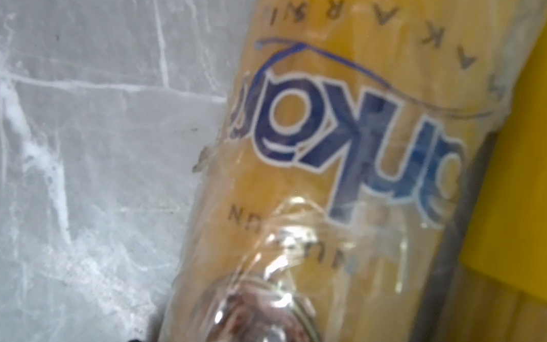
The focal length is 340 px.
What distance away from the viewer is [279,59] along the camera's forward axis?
6.6cm

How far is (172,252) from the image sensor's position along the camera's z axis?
10.2 centimetres

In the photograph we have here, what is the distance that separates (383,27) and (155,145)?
71 mm

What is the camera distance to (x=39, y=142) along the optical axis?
10.2 cm

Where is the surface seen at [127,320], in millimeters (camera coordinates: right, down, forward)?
(-44, 41, 102)

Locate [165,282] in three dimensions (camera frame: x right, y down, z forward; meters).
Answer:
(-0.032, 0.031, 0.102)

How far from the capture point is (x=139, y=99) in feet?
0.334

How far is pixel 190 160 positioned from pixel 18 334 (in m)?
0.072

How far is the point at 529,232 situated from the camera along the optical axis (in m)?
0.079

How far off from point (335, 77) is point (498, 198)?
56 millimetres

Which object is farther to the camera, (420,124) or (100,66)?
(100,66)

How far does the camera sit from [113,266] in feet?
0.334

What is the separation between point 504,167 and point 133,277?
0.344ft

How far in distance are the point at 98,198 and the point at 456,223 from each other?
0.348ft

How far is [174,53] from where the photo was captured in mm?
102

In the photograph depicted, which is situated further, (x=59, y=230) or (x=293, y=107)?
(x=59, y=230)

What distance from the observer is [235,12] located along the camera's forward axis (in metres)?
0.102

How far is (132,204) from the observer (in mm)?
102

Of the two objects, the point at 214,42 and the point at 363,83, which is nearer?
the point at 363,83

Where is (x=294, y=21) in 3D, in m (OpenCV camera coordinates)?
(0.004, -0.027, 0.065)
